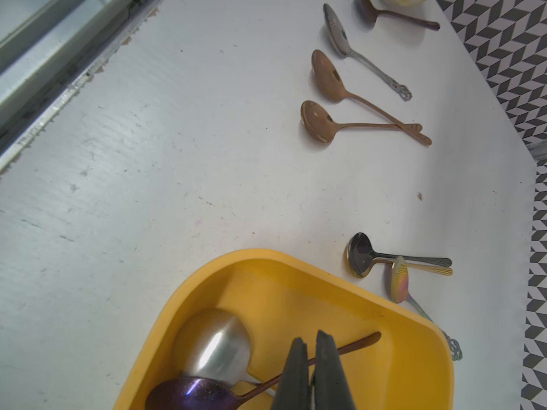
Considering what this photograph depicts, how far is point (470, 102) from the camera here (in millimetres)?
431

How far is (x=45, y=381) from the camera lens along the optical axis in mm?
142

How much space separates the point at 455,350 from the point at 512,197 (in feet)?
1.283

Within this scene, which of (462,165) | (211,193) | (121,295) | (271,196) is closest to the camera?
(121,295)

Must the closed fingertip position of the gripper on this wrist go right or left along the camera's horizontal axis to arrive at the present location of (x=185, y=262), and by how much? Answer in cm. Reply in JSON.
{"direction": "left", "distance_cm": 7.6}

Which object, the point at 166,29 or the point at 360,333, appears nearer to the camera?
the point at 166,29

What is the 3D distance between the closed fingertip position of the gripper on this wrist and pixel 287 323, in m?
0.119

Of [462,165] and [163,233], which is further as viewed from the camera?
[462,165]

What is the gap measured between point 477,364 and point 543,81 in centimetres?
55.0

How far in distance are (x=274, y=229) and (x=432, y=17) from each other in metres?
0.482

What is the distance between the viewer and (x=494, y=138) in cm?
46.1

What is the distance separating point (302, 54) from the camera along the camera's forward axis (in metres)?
0.259

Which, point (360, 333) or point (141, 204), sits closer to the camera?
point (141, 204)

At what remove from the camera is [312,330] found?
0.211m

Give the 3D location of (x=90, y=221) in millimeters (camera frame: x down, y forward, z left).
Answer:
(11, 161, 117)

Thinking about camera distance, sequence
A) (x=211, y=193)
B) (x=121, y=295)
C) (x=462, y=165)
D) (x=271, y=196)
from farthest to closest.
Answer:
(x=462, y=165), (x=271, y=196), (x=211, y=193), (x=121, y=295)

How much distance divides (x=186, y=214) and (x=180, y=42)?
0.439ft

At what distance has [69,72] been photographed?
0.172 m

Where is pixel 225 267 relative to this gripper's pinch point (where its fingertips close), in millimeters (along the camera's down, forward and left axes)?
(-19, 48, 39)

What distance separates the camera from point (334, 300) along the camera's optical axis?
0.670ft

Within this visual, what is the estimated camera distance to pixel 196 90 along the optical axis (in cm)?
20.4

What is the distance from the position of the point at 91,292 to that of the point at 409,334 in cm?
26.4

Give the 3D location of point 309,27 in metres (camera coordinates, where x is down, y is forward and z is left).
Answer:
(-0.192, 0.271, -0.044)

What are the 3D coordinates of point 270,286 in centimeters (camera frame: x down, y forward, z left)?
(6.7, 19.9, 0.1)

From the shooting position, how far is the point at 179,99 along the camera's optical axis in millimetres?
197

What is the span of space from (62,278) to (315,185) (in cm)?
20.3

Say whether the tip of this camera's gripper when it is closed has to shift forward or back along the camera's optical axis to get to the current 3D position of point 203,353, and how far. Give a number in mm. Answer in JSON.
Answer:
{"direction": "forward", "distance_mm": 60}
